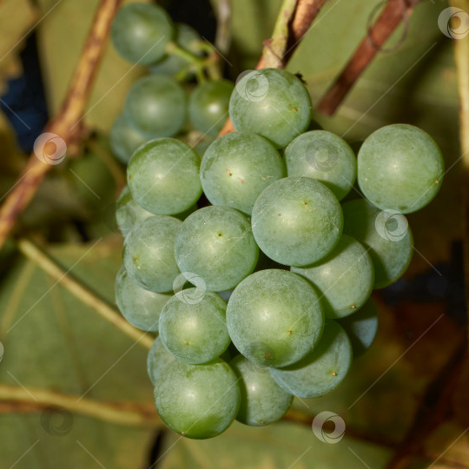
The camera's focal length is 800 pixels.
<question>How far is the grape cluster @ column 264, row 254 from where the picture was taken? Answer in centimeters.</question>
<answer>13.6</answer>
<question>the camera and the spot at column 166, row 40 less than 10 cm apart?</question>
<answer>no</answer>
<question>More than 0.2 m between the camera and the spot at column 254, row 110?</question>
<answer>no</answer>
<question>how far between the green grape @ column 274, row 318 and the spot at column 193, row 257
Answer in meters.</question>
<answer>0.017</answer>
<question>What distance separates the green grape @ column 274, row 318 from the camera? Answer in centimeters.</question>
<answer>12.1</answer>
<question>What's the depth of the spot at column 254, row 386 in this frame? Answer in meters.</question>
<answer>0.138</answer>
